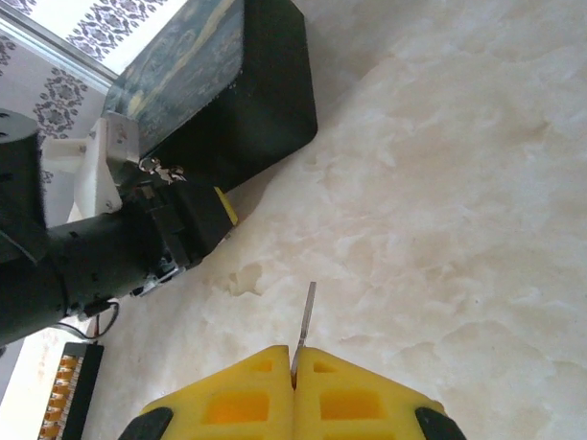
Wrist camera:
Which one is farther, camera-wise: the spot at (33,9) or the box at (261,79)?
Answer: The spot at (33,9)
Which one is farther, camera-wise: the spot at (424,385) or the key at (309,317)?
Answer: The key at (309,317)
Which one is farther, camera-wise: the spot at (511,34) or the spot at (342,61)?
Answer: The spot at (342,61)
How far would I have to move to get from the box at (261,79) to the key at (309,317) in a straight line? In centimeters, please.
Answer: 16.9 cm
